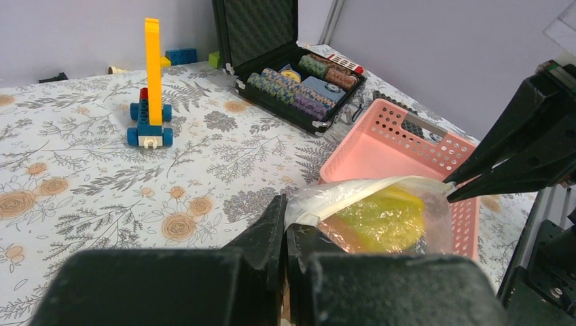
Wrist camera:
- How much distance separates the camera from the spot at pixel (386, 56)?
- 86.8 cm
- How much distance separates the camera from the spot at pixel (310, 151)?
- 53.6 cm
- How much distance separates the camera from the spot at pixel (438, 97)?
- 80.8 cm
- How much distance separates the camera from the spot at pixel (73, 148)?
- 40.4 cm
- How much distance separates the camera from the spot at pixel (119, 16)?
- 51.5 cm
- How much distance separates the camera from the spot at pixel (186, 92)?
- 56.7 cm
